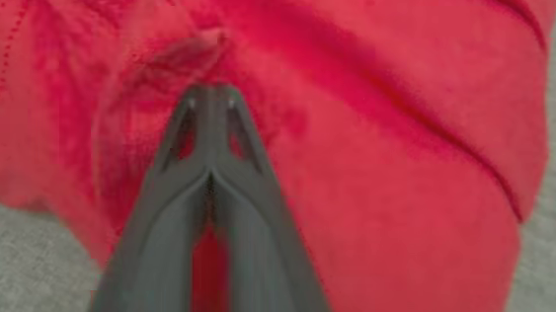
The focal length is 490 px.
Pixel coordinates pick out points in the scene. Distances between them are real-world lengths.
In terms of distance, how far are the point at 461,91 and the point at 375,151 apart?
0.075 ft

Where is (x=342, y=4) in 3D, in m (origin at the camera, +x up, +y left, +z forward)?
(0.035, -0.015, 0.109)

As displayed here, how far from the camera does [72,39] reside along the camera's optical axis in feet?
0.359

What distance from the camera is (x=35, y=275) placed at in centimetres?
12.4

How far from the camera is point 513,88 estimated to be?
0.373 feet

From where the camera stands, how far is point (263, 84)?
0.108 metres

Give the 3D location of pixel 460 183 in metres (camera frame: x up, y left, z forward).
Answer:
(-0.005, -0.038, 0.109)

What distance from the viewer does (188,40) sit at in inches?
4.06

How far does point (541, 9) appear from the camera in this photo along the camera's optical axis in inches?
4.69

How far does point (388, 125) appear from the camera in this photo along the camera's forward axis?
0.109 meters

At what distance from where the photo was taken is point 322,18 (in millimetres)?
107

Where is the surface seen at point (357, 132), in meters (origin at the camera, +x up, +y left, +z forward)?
(0.005, -0.017, 0.108)

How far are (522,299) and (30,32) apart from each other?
0.136 meters

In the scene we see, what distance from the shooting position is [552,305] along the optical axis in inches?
5.12
